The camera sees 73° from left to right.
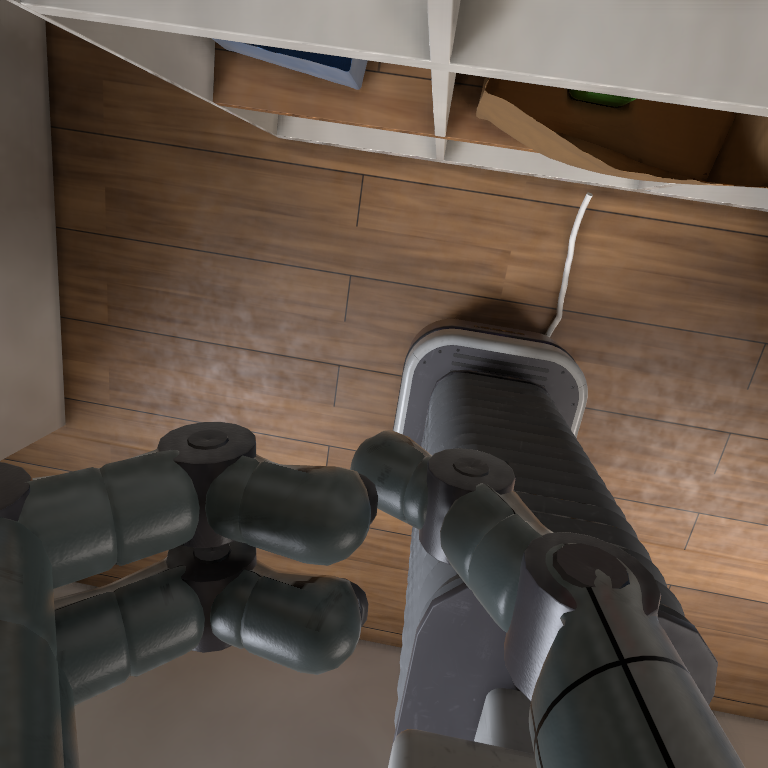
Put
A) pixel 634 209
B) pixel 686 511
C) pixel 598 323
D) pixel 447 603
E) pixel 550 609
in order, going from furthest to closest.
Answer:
1. pixel 686 511
2. pixel 598 323
3. pixel 634 209
4. pixel 447 603
5. pixel 550 609

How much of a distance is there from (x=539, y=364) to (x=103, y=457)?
1.494 meters

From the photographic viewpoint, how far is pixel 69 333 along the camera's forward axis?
1681 mm

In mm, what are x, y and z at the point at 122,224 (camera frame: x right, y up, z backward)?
(-785, 479, -1556)

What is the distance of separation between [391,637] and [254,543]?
205.1cm

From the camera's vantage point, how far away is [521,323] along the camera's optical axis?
1.523 meters

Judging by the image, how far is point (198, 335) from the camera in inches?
64.48

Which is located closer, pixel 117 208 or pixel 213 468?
pixel 213 468

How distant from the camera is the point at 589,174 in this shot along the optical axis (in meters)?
1.332

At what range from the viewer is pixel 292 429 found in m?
1.703

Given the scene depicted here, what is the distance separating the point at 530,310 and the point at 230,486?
151.5cm

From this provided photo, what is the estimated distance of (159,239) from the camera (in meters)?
1.558

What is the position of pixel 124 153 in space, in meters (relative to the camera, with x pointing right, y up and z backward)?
(-0.747, 0.664, -1.493)

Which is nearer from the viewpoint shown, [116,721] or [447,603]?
[447,603]

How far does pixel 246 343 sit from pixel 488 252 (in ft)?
2.577

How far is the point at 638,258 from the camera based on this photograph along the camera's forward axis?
1437 millimetres

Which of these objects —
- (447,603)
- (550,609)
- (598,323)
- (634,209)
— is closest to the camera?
(550,609)

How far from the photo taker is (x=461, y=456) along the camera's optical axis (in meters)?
0.113

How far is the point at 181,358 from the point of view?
65.65 inches

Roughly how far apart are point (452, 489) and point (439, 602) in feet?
1.634

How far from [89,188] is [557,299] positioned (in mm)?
1412

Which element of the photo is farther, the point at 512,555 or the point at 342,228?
the point at 342,228

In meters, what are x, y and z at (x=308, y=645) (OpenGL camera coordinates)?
(-0.012, -0.043, -0.085)
